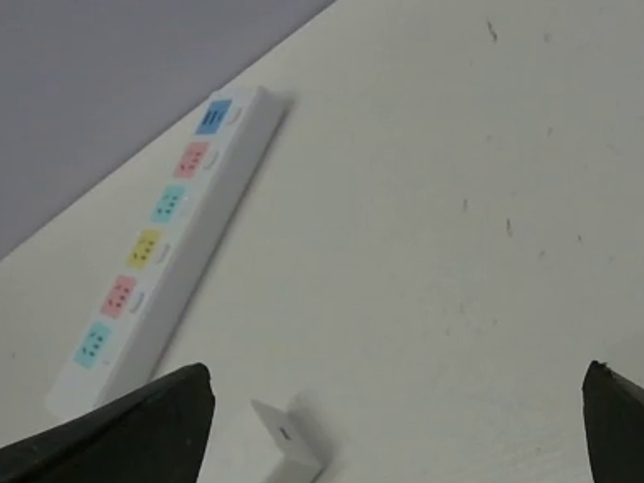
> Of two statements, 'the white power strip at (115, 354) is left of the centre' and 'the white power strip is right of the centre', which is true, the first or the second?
the first
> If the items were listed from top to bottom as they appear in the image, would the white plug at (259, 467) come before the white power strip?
no
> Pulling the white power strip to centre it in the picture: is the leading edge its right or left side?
right
